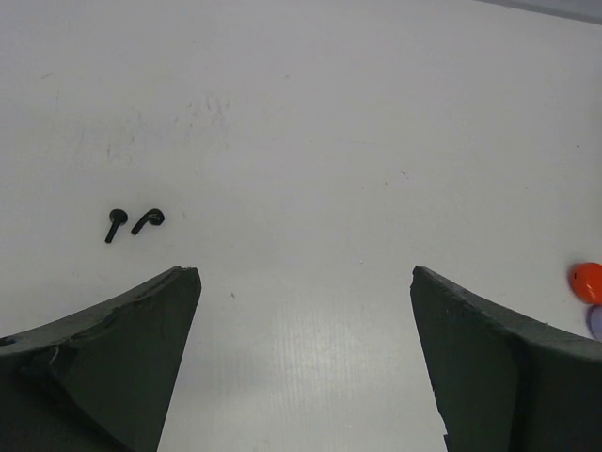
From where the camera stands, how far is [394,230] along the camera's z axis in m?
0.403

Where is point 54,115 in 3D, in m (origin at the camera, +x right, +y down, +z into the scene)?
(-0.240, -0.111, 0.354)

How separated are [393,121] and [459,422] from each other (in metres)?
0.394

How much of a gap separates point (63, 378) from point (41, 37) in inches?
17.22

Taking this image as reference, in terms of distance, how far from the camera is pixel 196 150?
1.237 feet

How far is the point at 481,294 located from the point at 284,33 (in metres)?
0.381

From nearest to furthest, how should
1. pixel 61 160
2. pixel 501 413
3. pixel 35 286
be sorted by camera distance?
pixel 501 413, pixel 35 286, pixel 61 160

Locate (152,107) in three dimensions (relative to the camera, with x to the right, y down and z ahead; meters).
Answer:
(-0.154, -0.126, 0.379)

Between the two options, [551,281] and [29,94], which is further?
[551,281]

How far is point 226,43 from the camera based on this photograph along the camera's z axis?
422 mm

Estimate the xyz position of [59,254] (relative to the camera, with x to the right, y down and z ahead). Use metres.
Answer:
(-0.213, 0.022, 0.322)

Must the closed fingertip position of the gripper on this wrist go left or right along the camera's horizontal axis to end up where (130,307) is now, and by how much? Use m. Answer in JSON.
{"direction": "left", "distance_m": 0.046}

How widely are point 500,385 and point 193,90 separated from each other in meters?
0.399

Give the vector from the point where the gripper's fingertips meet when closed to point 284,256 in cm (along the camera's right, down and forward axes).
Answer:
(-1.7, 0.9, 21.8)

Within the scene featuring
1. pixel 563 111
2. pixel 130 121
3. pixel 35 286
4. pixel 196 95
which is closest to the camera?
pixel 35 286

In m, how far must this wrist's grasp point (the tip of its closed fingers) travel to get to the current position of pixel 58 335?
0.089

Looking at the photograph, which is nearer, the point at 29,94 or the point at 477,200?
the point at 29,94

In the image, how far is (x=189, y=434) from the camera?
30.7cm

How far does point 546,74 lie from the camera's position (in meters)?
0.529

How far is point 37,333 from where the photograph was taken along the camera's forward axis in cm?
8.1

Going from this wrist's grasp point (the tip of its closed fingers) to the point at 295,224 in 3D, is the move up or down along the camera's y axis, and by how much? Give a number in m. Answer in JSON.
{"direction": "up", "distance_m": 0.023}

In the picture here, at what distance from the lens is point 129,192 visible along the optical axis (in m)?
0.350

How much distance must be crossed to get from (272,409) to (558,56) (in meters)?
0.628

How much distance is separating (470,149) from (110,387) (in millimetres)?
473

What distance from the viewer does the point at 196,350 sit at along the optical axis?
32.5 centimetres

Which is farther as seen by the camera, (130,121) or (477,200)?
(477,200)

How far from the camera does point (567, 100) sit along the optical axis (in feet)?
1.721
